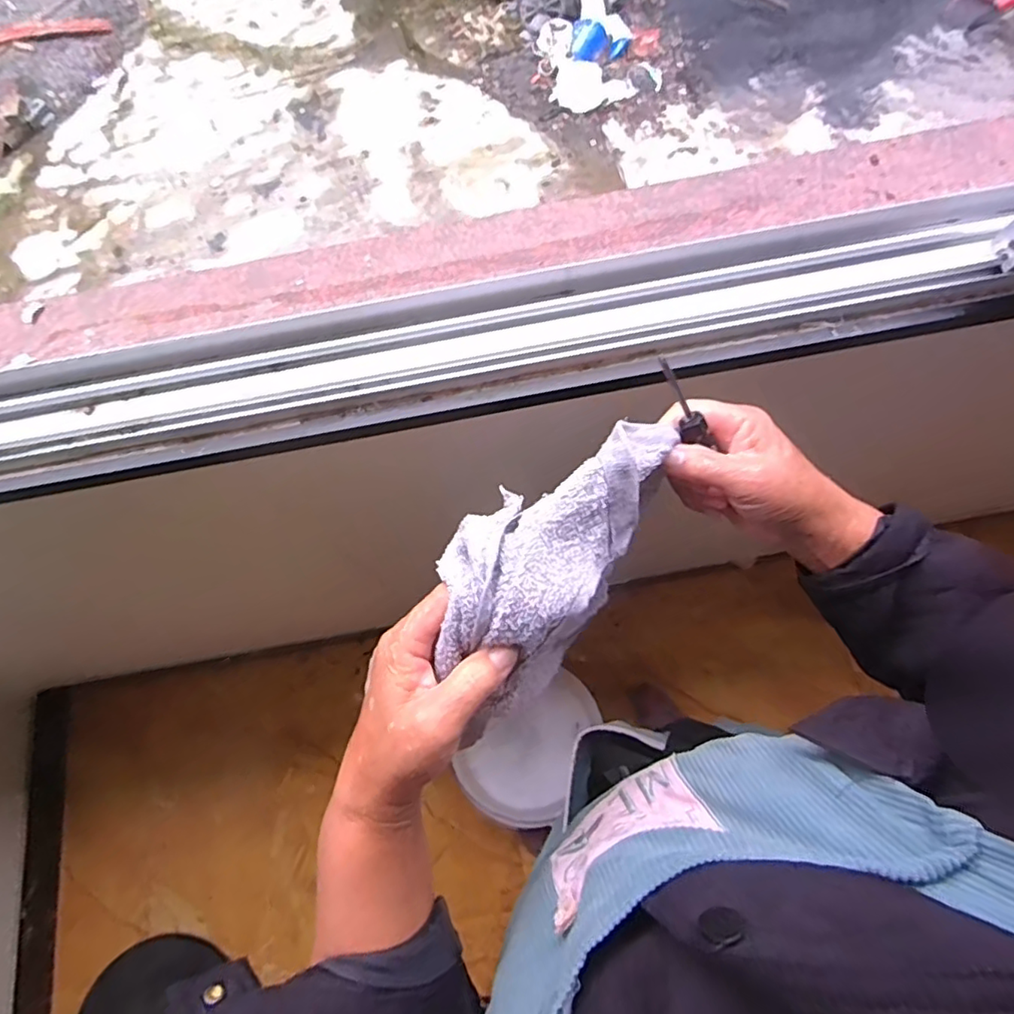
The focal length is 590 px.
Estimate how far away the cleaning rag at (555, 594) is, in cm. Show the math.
Opposite edges: (675, 429), (461, 744)
Actual span ~ 21.9 cm
Apparent span = sqrt((675 - 461)**2 + (744 - 429)**2) = 381 px
Depth = focal length * actual span / apparent span = 590 * 21.9 / 381 = 33.9 cm
